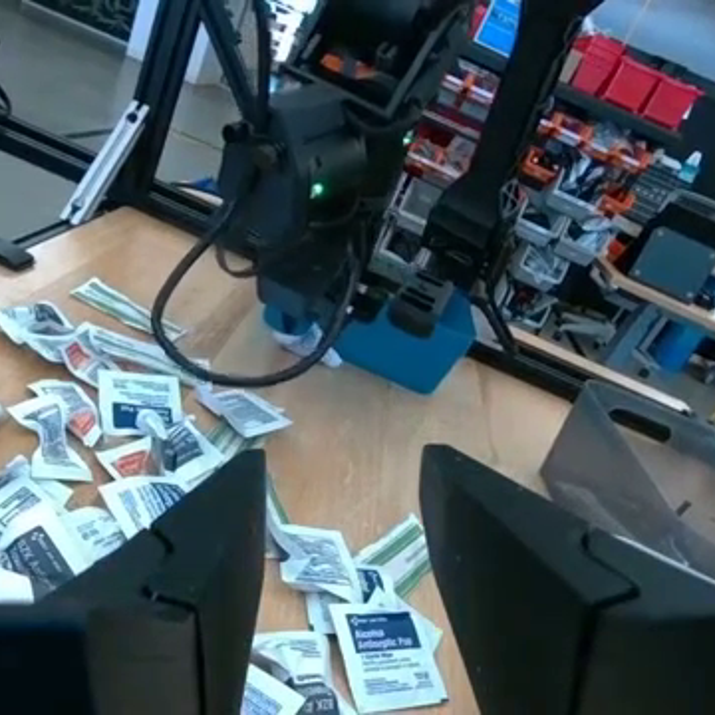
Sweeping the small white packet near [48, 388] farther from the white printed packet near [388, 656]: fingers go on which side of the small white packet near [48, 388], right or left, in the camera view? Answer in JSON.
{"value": "right"}
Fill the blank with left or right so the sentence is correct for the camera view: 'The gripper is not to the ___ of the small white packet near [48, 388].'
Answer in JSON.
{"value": "left"}
